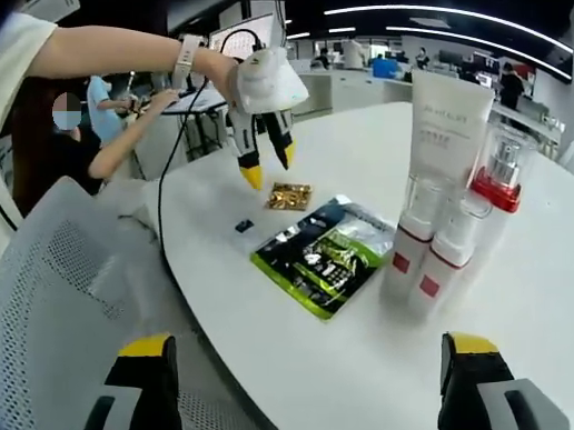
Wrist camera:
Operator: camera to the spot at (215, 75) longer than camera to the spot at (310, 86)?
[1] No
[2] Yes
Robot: 1
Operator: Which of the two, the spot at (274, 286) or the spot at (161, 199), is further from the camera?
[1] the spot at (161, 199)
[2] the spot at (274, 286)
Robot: 1
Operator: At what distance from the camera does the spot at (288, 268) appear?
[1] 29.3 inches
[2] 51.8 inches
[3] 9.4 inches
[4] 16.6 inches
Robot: 3
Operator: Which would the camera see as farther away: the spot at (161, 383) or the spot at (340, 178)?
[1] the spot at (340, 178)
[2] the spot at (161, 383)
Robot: 1
